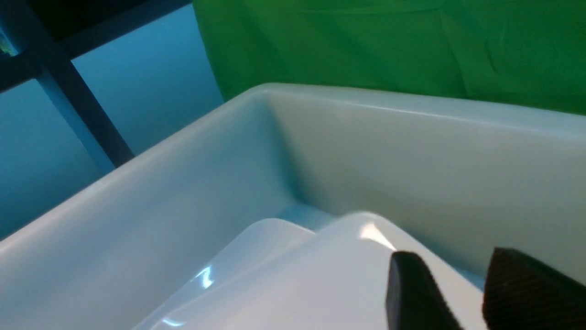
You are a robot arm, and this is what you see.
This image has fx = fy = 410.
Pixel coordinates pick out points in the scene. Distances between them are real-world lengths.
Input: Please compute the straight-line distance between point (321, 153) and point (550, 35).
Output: 21.5 cm.
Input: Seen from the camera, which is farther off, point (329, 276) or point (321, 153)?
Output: Point (321, 153).
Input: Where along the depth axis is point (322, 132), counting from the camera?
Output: 38.7 cm.
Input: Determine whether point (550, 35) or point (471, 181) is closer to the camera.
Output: Point (550, 35).
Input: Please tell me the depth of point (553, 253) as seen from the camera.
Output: 28.2 cm.
